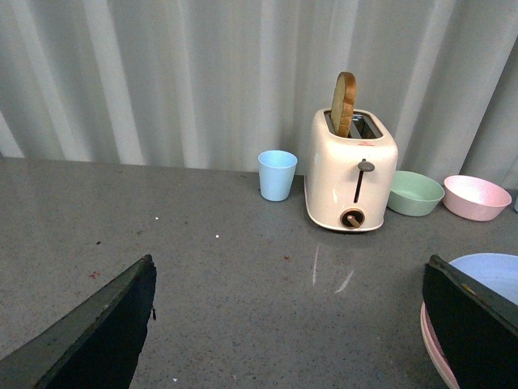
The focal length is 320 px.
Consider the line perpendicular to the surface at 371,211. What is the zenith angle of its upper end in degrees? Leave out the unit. 89
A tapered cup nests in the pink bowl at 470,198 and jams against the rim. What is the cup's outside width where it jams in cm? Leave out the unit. 11.8
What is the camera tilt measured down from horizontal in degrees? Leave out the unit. 30
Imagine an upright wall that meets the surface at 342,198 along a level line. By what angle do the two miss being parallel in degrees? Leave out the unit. 0
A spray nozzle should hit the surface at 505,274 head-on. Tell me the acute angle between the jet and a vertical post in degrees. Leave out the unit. 64
